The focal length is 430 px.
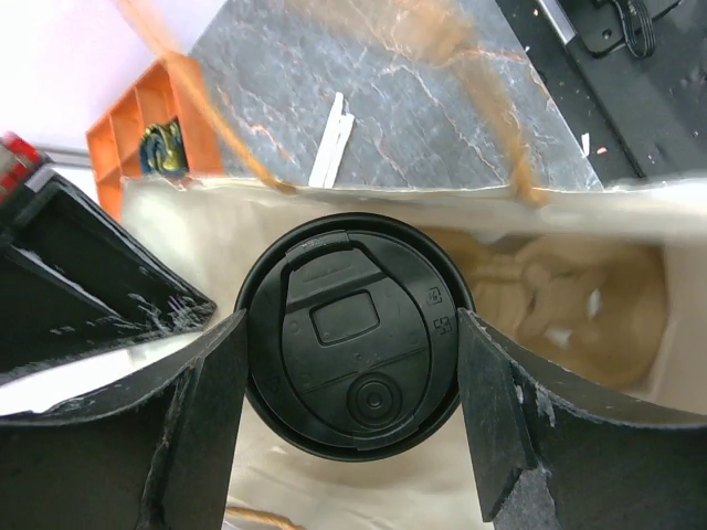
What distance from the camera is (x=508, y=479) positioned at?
0.094 metres

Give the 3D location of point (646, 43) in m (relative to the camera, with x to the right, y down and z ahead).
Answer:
(0.195, -0.151, 0.290)

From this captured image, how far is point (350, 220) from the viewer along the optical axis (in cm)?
14.3

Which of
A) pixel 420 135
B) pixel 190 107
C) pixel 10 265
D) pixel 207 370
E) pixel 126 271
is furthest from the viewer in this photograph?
pixel 190 107

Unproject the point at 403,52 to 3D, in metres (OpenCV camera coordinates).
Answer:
(0.043, -0.211, 0.423)

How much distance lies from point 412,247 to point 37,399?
68.8cm

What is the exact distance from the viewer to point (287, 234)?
142mm

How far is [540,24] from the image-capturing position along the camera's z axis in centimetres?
35.3

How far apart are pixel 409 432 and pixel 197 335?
10.0 cm

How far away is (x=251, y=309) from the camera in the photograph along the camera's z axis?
14.0cm

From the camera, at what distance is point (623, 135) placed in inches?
12.68

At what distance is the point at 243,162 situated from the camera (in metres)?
0.567

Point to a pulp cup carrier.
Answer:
(552, 299)

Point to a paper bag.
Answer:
(200, 226)

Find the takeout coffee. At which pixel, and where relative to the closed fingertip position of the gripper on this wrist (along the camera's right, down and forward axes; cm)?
[356, 337], offset (0.0, 0.4, -1.0)

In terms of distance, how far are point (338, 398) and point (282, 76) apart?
1.557 feet

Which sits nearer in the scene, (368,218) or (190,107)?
(368,218)

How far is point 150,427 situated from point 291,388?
6.8cm

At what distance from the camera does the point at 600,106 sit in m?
0.332

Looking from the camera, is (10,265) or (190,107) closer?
(10,265)
